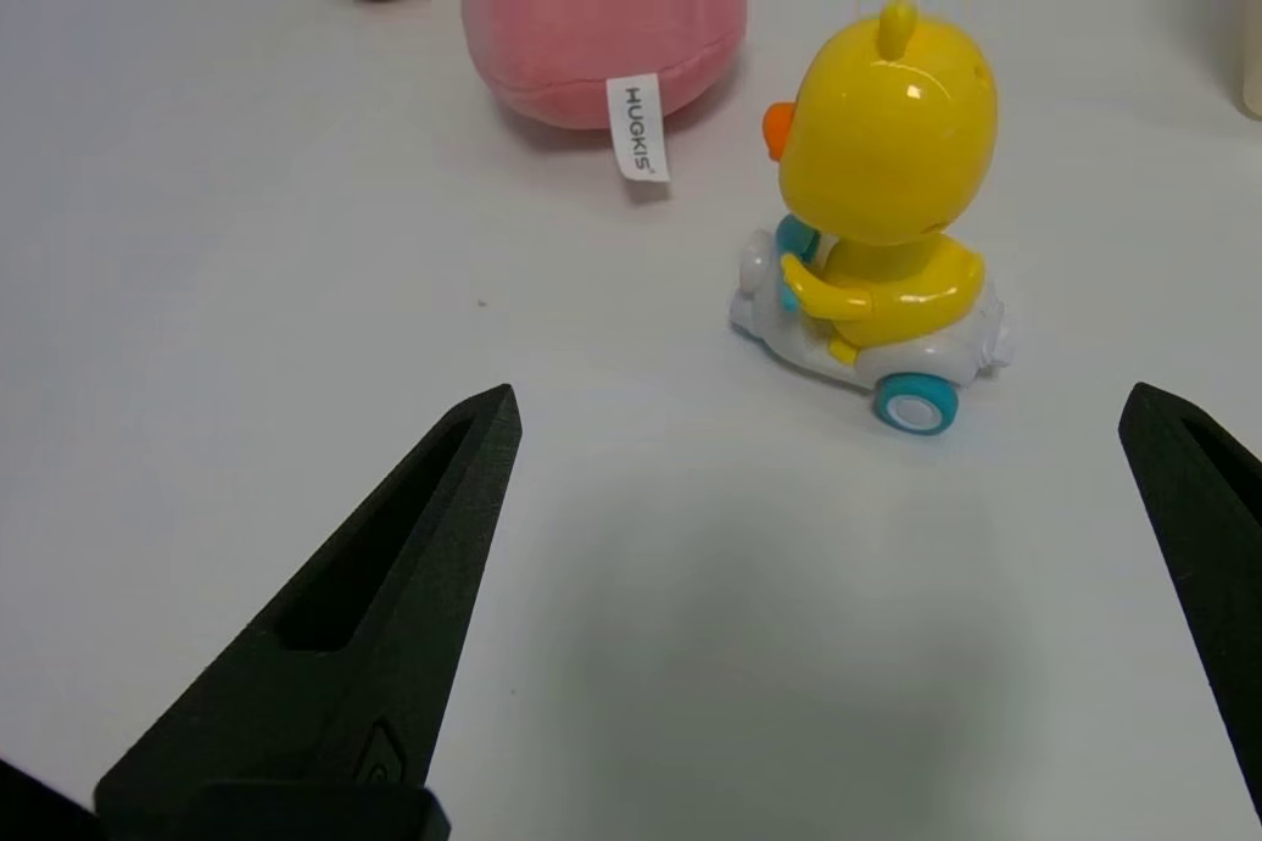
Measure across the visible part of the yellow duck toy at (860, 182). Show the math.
True size ≈ 5.0 cm
Edges: (783, 193), (988, 166)
Size in pixels = √((988 − 783)² + (193 − 166)²) = 207 px
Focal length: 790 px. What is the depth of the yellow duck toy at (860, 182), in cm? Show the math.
Distance from the camera = focal length × true size / size in pixels = 790 × 5.0 / 207 = 19.1 cm
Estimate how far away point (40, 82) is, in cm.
44.9
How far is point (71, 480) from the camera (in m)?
0.29
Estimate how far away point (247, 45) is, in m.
0.44
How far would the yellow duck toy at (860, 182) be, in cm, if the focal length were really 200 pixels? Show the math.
Distance from the camera = focal length × true size / size in pixels = 200 × 5.0 / 207 = 4.8 cm
